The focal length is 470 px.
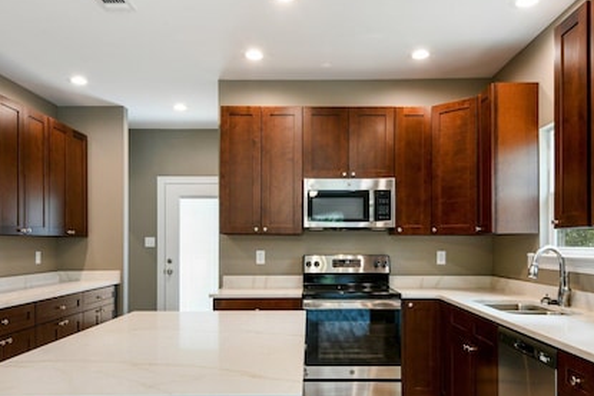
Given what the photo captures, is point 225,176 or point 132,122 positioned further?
point 132,122

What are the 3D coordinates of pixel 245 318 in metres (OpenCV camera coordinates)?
(-0.25, 0.58, 2.23)

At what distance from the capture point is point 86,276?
4.89 meters

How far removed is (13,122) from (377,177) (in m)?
2.91

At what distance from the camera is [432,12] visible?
3063 mm

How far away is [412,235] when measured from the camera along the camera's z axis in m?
4.05

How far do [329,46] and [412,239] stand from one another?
179cm

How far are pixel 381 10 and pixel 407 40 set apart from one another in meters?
0.50

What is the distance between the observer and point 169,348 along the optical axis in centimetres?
158

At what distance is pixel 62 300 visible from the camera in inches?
150

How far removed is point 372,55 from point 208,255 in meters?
3.41

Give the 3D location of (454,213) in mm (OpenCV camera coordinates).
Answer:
(1260, 132, 3753)

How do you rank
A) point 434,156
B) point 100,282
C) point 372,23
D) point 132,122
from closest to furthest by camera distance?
point 372,23, point 434,156, point 100,282, point 132,122

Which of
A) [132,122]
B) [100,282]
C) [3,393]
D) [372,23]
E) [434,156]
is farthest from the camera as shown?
[132,122]

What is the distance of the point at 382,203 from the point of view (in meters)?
3.94

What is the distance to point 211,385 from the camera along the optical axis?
1172mm

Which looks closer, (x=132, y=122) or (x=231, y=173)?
(x=231, y=173)

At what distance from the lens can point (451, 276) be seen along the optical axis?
4130mm

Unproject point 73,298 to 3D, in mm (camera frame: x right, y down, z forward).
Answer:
(-1895, 859, 4014)

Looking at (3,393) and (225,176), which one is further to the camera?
(225,176)

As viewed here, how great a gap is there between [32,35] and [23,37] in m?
0.10

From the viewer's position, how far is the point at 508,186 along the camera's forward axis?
3.33 meters

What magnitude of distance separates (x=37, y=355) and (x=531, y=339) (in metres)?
1.95
